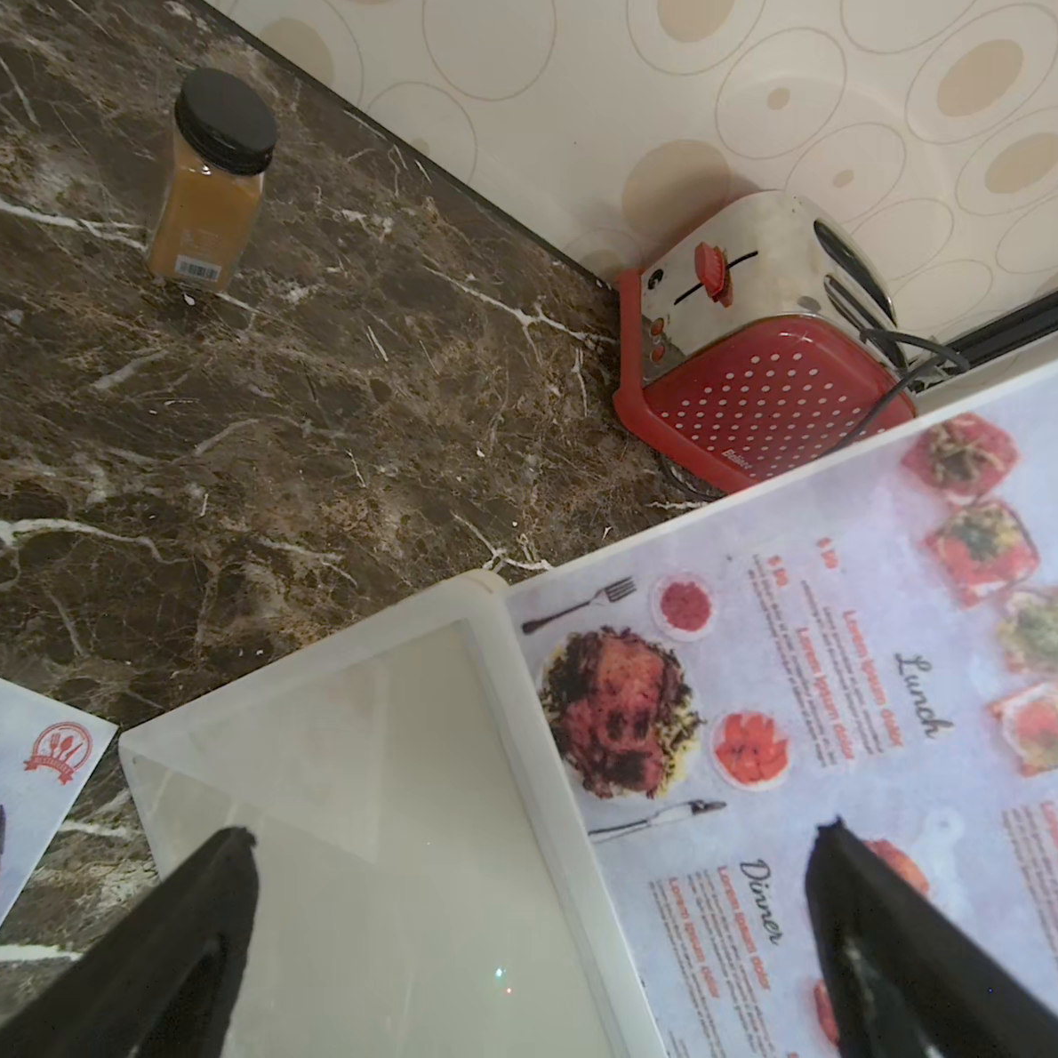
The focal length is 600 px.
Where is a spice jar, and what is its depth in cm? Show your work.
Location: (224, 122)
Edge pixels: (188, 281), (236, 77)
Apparent size = √((236 − 188)² + (281 − 77)²) = 210 px
True size ≈ 10.3 cm
Distance = focal length × true size / apparent size = 600 × 10.3 / 210 = 29.4 cm
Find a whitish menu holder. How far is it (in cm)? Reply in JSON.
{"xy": [437, 926], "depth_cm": 18.1}
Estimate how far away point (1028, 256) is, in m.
0.651
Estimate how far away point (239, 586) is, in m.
0.320
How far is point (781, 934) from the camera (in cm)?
14.8
